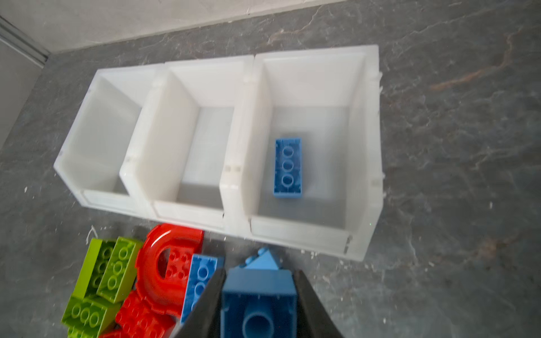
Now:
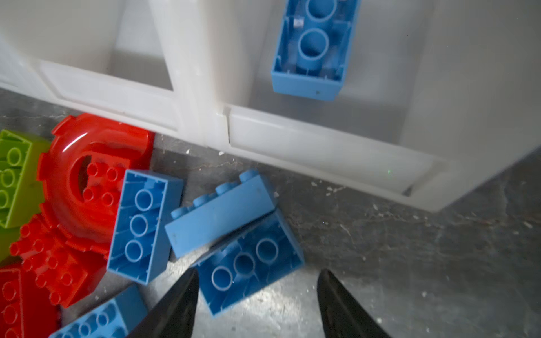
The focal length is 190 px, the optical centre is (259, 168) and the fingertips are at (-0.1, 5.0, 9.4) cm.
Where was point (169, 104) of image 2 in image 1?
[221, 218]
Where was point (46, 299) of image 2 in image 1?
out of view
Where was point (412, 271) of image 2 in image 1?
[373, 304]
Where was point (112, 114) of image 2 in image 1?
[187, 224]
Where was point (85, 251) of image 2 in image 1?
[163, 314]
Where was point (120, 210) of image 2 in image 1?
[188, 281]
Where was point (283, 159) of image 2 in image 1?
[281, 240]
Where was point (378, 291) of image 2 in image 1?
[355, 322]
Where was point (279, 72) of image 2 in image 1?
[276, 193]
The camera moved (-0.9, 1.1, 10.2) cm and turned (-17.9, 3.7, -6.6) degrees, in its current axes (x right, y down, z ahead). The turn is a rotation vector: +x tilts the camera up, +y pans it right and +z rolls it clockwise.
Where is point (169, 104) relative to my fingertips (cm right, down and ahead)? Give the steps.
Same point in image 1: (221, 218)
Lens distortion: small, but non-square pixels can throw off triangulation
Depth ≈ 10.0 cm
Right of the camera ≈ -4.7 cm
Down from the camera ≈ -3.2 cm
From the fingertips = (right, down, depth) - fingertips = (-4.7, -3.2, 10.0) - (-0.1, 5.0, 9.4) = (-4.6, -8.2, 0.6) cm
Between the fingers? no
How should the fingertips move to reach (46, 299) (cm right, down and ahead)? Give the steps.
Same point in image 1: out of view, so can't triangulate
Depth ≈ 15.0 cm
Right of the camera ≈ -16.9 cm
Down from the camera ≈ 9.7 cm
From the fingertips = (right, down, depth) - fingertips = (-16.9, 9.7, 15.0) - (-0.1, 5.0, 9.4) = (-16.8, 4.7, 5.6) cm
Between the fingers? no
